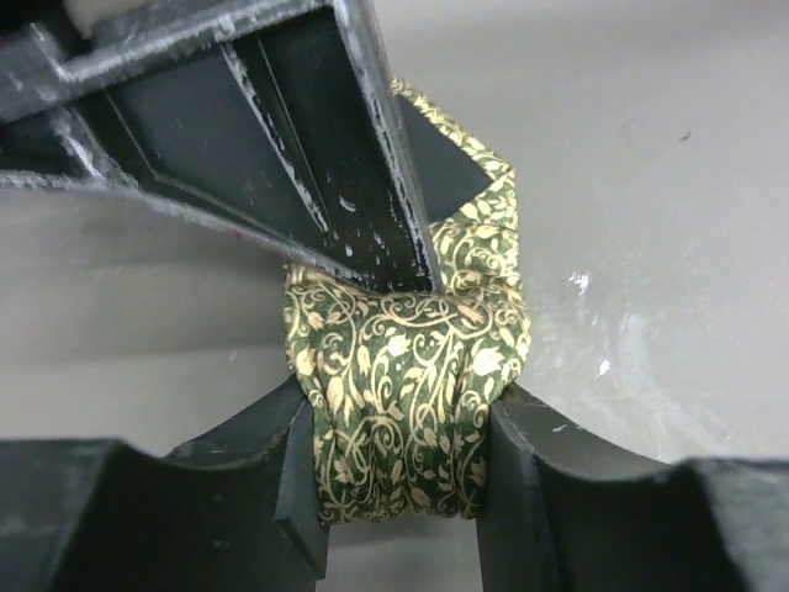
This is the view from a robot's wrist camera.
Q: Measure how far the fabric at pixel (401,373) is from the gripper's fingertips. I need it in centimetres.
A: 4.9 cm, roughly.
